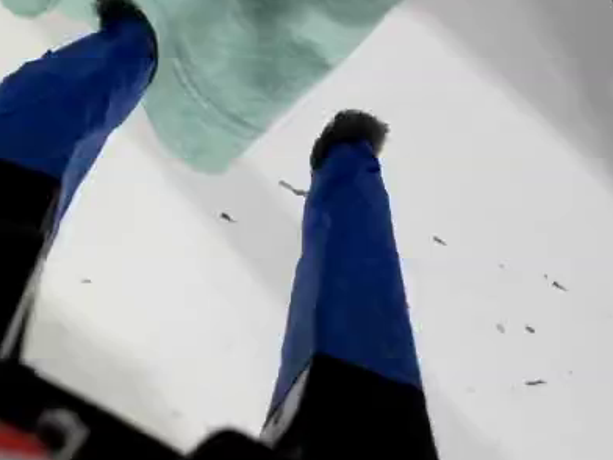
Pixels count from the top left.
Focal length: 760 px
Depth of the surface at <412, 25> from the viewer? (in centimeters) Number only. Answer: 18.6
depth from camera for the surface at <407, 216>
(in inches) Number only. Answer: 8.8
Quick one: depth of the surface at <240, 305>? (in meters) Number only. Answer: 0.293
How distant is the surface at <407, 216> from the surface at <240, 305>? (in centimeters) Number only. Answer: 9.4
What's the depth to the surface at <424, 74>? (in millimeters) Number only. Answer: 193
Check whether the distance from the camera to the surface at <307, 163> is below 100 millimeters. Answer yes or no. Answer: No.
